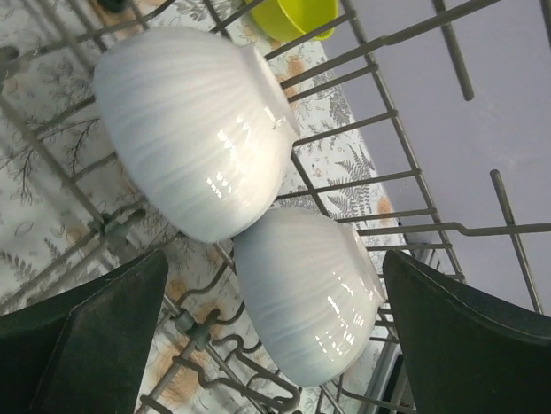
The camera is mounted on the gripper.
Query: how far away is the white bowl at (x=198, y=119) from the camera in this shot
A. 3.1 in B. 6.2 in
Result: B
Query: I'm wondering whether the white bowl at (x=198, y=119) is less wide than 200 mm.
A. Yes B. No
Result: A
